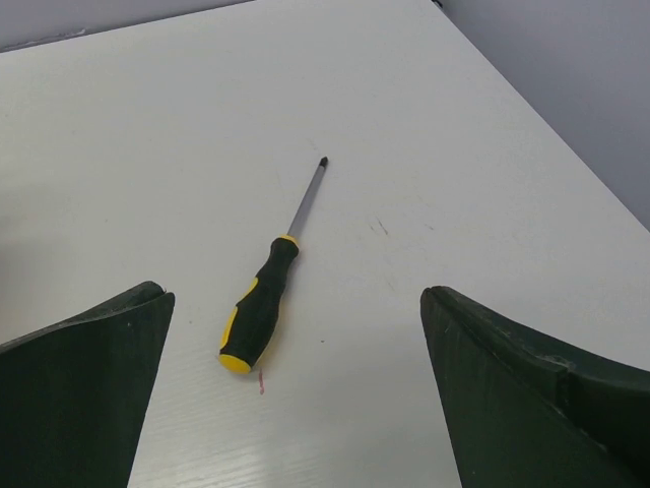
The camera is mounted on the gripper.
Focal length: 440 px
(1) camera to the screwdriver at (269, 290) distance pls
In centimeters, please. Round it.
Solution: Its depth is about 29 centimeters.
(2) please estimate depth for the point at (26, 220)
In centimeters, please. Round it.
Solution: 35 centimeters, roughly.
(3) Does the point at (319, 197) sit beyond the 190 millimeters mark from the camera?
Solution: yep
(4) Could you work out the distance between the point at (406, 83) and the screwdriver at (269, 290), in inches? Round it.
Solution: Roughly 11 inches.
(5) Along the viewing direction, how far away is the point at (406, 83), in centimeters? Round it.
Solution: About 44 centimeters.
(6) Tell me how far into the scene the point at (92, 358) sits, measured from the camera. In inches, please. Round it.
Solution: I'd say 4 inches.
